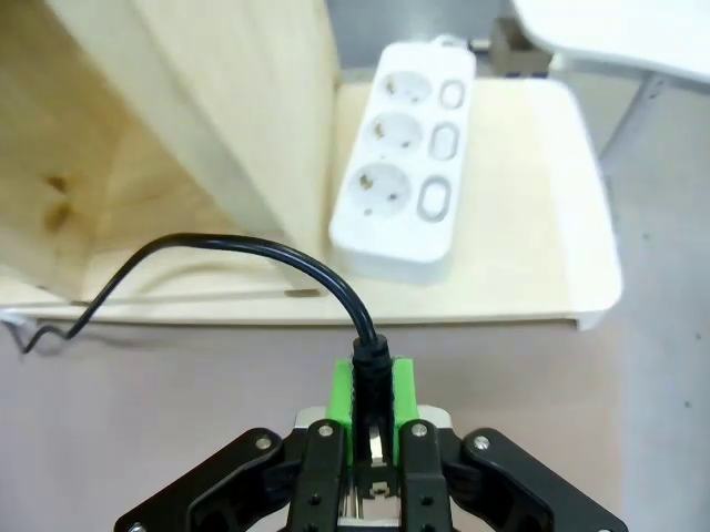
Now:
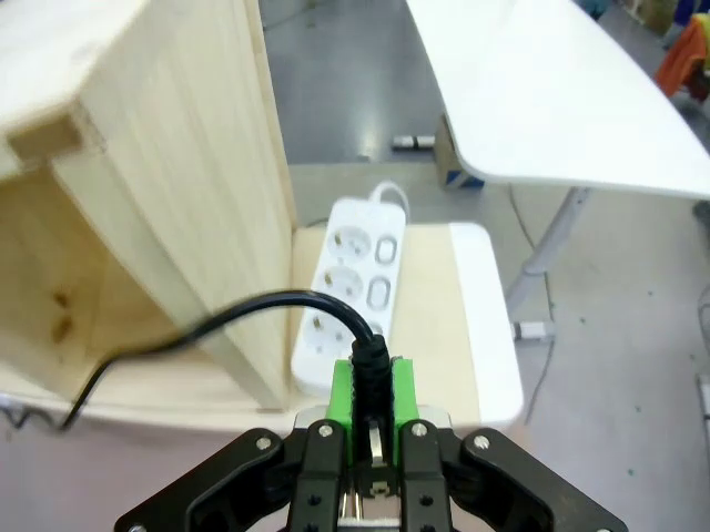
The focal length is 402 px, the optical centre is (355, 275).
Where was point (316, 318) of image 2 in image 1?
[363, 174]
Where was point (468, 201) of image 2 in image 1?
hidden
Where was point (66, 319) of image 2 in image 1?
[64, 206]
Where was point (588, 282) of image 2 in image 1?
[651, 196]
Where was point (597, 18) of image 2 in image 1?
out of view
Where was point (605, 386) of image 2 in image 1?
[665, 309]
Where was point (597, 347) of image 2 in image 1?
[659, 266]
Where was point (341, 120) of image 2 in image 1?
[388, 22]
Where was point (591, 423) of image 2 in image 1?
[650, 348]
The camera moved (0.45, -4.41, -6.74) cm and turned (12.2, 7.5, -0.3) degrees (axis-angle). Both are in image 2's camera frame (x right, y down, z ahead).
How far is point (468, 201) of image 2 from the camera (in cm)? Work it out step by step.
Match in image 1: hidden, so can't triangulate
Depth ≈ 166.5 cm
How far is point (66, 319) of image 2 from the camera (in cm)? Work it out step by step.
Match in image 1: (64, 206)
Lens distortion: too large to triangulate
Depth ≈ 29.0 cm
